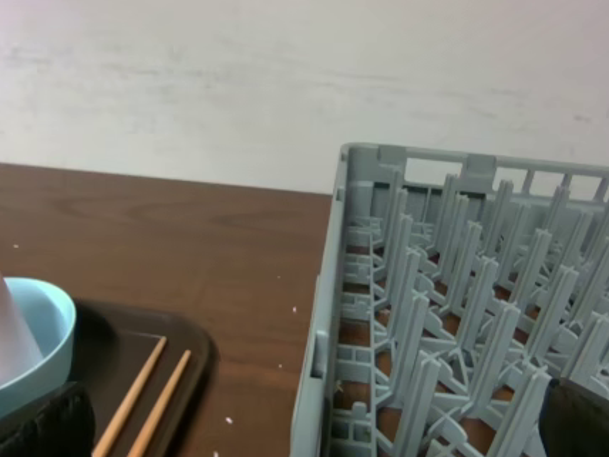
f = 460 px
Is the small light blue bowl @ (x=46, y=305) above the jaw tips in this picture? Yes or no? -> Yes.
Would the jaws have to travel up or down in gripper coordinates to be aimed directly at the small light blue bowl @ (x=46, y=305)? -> It's down.
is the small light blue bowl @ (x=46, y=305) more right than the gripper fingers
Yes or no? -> No.
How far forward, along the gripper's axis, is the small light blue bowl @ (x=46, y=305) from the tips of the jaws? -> Around 19.4 cm to go.
